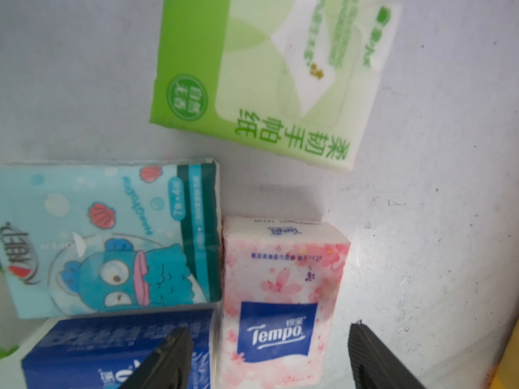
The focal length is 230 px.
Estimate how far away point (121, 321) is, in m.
0.109
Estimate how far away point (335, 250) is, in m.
0.092
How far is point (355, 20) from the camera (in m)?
0.070
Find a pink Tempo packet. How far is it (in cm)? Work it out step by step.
Position in the image: (282, 303)
Edges: (220, 305), (334, 312)
Size in pixels = sqrt((334 - 220)^2 + (312 - 305)^2) = 114 px
Physical size: about 5.0 cm
Distance = focal length * physical size / size in pixels = 230 * 5.0 / 114 = 10.1 cm
